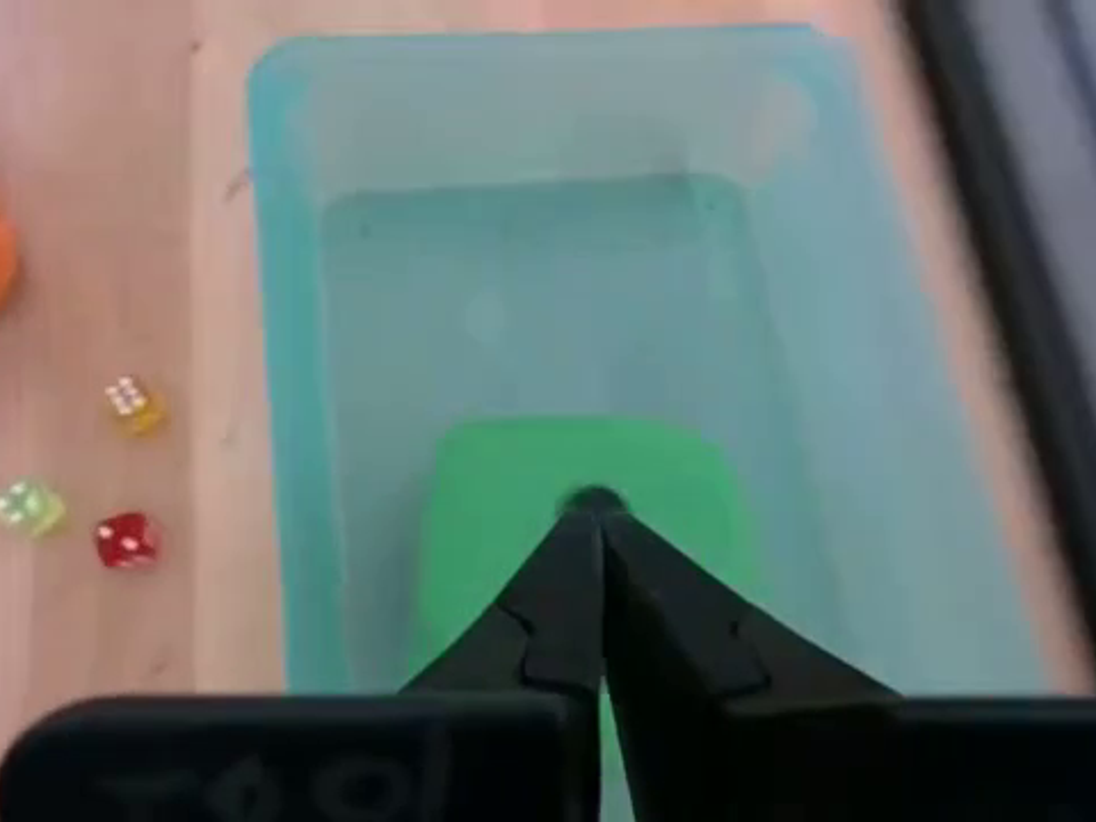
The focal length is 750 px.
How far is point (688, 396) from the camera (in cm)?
26.2
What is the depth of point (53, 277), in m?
0.247
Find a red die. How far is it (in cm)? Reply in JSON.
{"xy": [124, 535], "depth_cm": 22.1}
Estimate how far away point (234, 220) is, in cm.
26.0
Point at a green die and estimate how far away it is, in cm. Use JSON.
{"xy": [28, 503], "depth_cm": 22.1}
